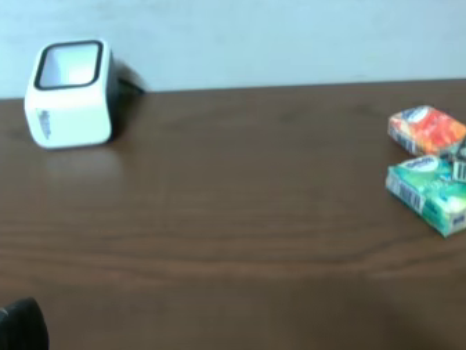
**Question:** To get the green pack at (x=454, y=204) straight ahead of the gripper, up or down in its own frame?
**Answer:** Down.

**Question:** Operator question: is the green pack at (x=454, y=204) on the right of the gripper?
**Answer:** Yes.

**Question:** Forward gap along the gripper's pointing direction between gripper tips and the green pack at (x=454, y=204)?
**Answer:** 0.24 metres.

